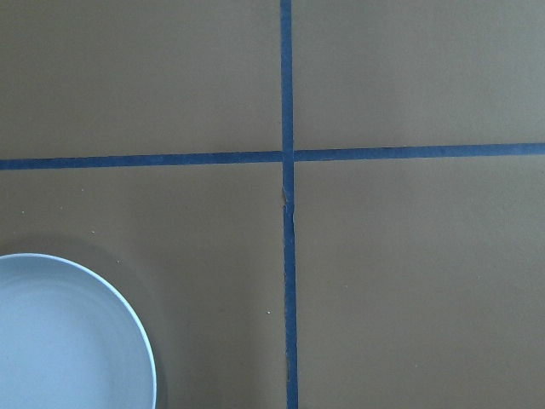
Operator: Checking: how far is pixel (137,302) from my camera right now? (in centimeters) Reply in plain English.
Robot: Approximately 36.3 centimeters.
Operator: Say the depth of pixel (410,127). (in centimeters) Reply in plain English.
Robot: About 35.4 centimeters.
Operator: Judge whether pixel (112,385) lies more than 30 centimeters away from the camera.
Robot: Yes.
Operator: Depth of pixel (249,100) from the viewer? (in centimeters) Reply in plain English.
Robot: It's roughly 36.3 centimeters from the lens.
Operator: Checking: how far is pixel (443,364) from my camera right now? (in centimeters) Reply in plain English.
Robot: Close to 34.7 centimeters.
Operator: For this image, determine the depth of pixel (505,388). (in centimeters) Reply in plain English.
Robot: Its depth is about 34.4 centimeters.
